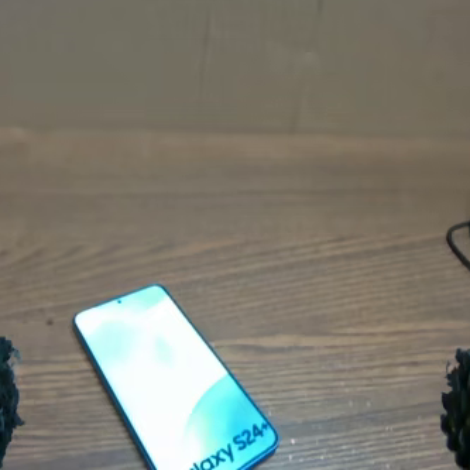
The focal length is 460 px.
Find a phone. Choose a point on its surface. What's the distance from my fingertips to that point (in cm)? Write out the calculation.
Where the fingertips would meet: pixel (233, 379), depth: about 9.5 cm
Phone: pixel (198, 422), depth: about 28.1 cm
Ahead = object depth - fingertip depth = 28.1 - 9.5 = 18.6 cm
Right of the fingertips: about -2.4 cm
Down from the fingertips: about 9.3 cm
Distance = sqrt(ahead^2 + right^2 + down^2) = sqrt(18.6^2 + (-2.4)^2 + 9.3^2) = 20.9 cm
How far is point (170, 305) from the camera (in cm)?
35.6
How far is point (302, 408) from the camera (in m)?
0.309
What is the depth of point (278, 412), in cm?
30.4
